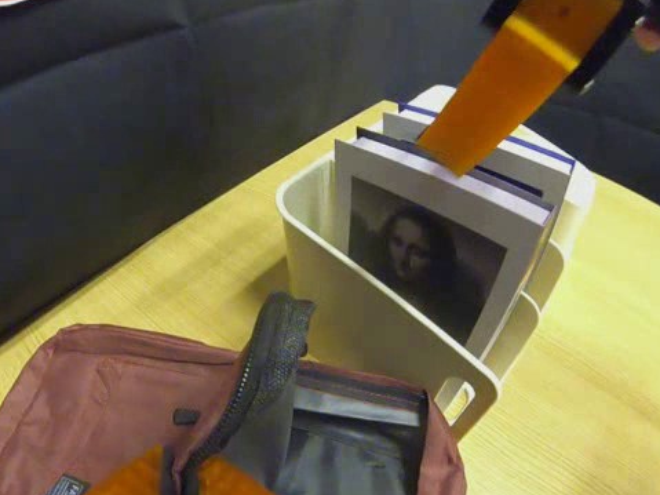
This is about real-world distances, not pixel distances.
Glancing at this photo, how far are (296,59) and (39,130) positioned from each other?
1.250 ft

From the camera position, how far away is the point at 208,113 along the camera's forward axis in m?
0.487

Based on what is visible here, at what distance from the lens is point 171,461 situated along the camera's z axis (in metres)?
0.115

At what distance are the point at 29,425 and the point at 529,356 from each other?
1.714ft

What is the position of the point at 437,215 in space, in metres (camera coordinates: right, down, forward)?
(0.078, -0.025, 0.307)

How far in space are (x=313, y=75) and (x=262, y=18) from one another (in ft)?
0.532

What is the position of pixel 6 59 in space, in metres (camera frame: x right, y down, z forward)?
(-0.230, -0.178, 0.245)

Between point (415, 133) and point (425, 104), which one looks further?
point (425, 104)

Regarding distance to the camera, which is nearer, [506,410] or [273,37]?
[506,410]

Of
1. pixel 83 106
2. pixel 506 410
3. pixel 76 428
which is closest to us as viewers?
pixel 76 428

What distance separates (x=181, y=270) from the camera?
54.5 centimetres

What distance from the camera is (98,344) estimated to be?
1.103 ft

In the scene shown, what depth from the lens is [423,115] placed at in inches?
15.38

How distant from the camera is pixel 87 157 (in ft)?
1.214

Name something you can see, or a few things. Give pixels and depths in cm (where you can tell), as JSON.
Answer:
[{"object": "wooden table", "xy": [591, 436]}, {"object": "white bookshelf", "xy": [374, 310], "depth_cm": 35.4}, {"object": "schoolbag", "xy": [95, 407], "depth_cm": 30.3}]

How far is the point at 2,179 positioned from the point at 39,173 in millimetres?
38

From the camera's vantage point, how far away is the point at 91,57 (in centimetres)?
31.4

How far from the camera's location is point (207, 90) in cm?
46.3
